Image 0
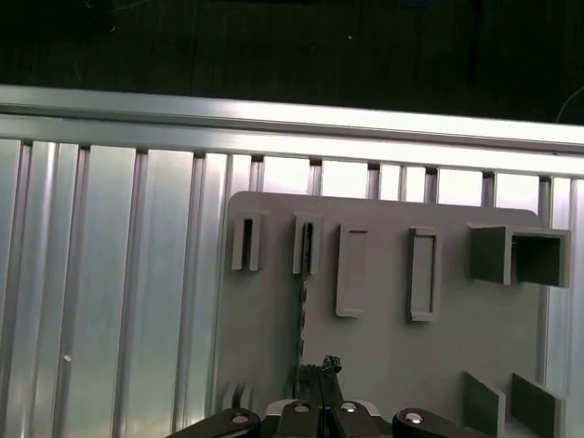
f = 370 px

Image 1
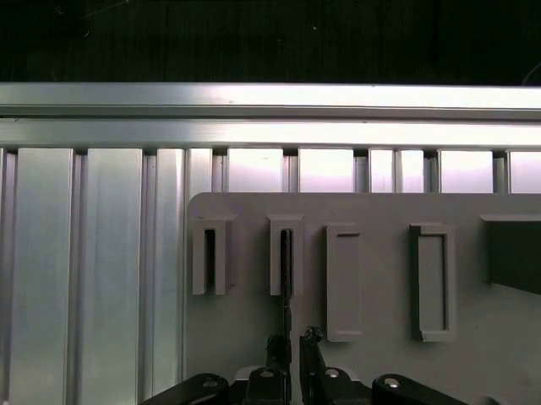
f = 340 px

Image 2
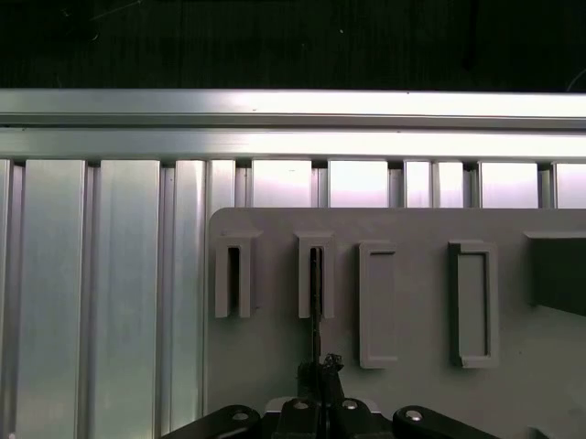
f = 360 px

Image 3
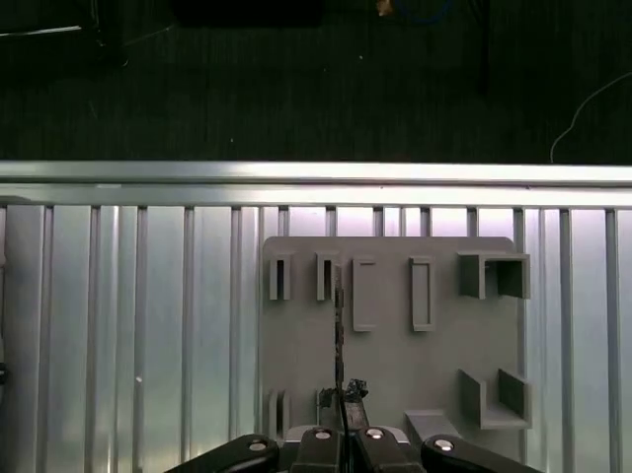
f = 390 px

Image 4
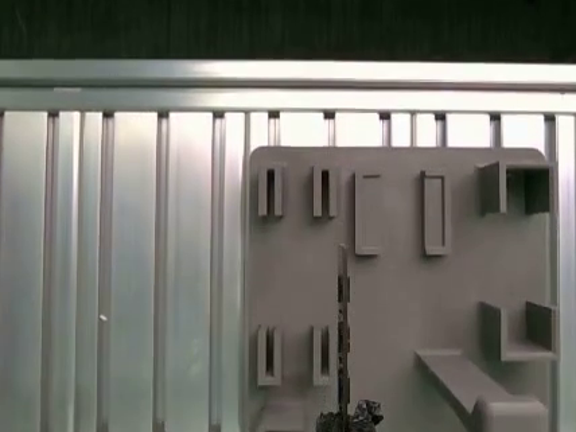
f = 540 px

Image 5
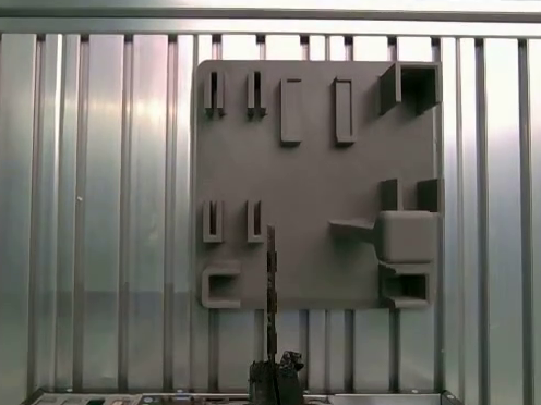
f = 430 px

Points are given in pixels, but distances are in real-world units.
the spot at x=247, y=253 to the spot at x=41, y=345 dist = 197 millimeters
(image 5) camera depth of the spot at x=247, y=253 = 373 millimeters
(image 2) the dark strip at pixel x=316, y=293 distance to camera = 159 millimeters
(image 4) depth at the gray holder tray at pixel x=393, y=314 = 367 millimeters
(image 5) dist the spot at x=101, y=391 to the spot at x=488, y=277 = 354 millimeters
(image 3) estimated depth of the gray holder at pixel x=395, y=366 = 317 millimeters
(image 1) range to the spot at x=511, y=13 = 1043 millimeters
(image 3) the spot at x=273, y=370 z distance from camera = 317 millimeters
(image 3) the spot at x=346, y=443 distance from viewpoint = 123 millimeters
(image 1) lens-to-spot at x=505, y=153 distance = 189 millimeters
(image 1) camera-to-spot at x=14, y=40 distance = 1009 millimeters
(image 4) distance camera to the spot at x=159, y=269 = 380 millimeters
